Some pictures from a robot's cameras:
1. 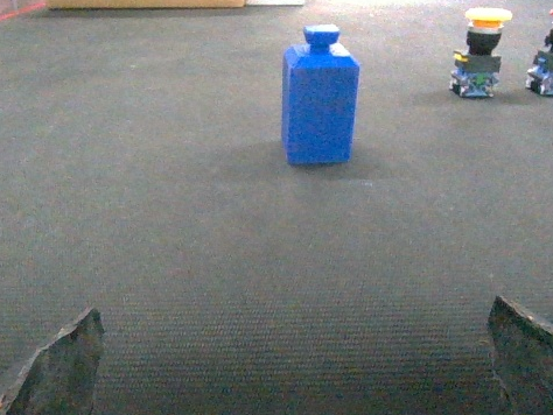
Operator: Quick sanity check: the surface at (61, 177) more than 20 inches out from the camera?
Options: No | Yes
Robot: No
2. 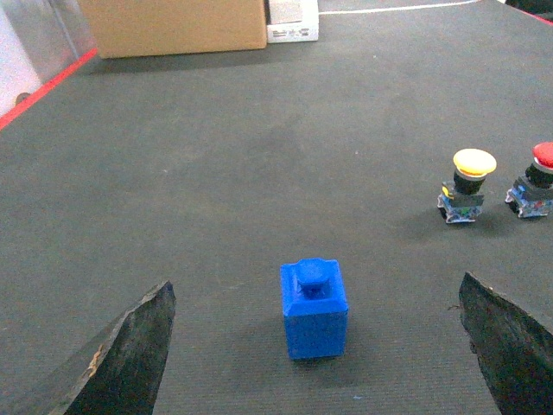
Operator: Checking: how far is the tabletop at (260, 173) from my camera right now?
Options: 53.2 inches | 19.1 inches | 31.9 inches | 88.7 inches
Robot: 19.1 inches
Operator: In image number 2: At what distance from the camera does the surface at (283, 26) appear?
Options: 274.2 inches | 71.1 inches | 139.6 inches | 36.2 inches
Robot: 36.2 inches
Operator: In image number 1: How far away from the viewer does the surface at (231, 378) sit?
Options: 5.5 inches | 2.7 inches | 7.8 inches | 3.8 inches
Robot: 7.8 inches
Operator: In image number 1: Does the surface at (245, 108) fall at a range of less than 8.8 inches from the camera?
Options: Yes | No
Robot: No
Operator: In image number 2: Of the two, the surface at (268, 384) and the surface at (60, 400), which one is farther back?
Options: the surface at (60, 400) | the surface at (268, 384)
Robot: the surface at (268, 384)
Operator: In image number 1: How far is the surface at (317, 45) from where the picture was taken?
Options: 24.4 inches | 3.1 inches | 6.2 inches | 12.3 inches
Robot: 12.3 inches
